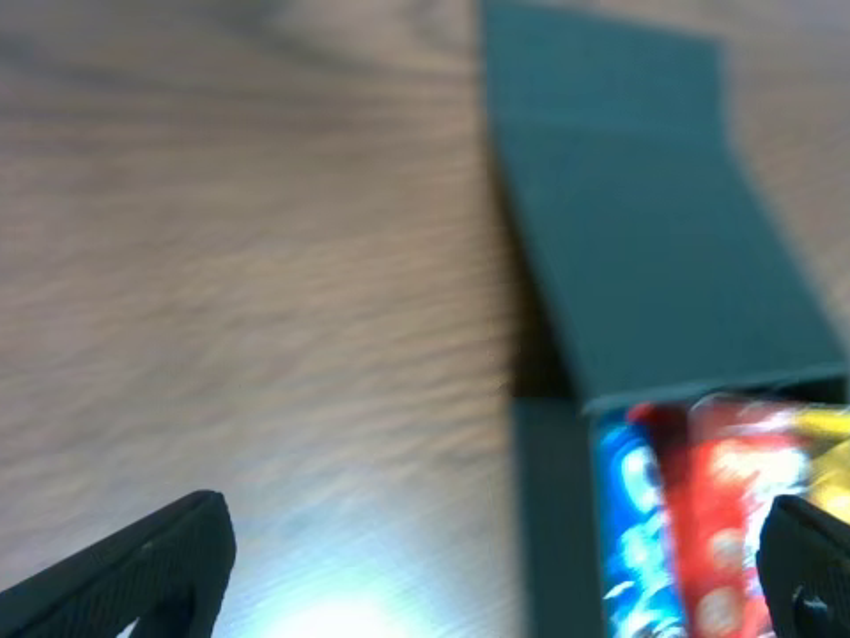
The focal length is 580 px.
Query: From the jaws, how far left or right is the lid seen at (686,309)? (Unit: inches) Reply in plain English.
Result: Seen from the wrist camera, the lid seen at (686,309) is offset from the fingertips by 4.2 inches to the right.
Query: How far ahead of your fingertips is the lid seen at (686,309), counting only the way the gripper faces? (Unit: inches) Reply in plain English.
Result: Only counting the approach direction, the lid seen at (686,309) is forward of the fingertip plane by 8.3 inches.
